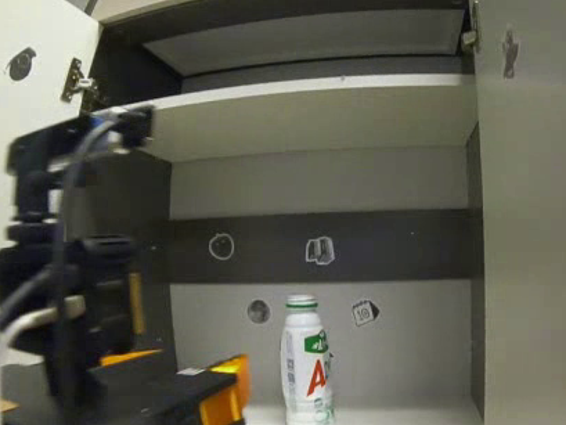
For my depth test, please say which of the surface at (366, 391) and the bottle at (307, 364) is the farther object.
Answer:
the surface at (366, 391)
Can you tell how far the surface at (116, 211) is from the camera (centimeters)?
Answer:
61.0 centimeters
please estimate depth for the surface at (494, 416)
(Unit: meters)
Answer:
0.313 meters
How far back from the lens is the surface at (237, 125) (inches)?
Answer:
22.4 inches
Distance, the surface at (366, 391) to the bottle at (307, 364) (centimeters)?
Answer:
18.5 centimeters
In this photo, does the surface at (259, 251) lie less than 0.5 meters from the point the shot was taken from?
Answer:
nope
